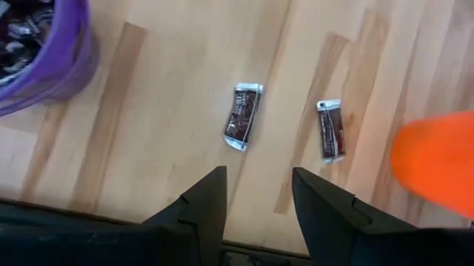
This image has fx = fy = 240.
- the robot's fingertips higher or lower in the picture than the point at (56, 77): lower
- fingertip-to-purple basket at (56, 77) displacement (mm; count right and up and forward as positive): [-137, 37, 71]
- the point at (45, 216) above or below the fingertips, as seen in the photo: below
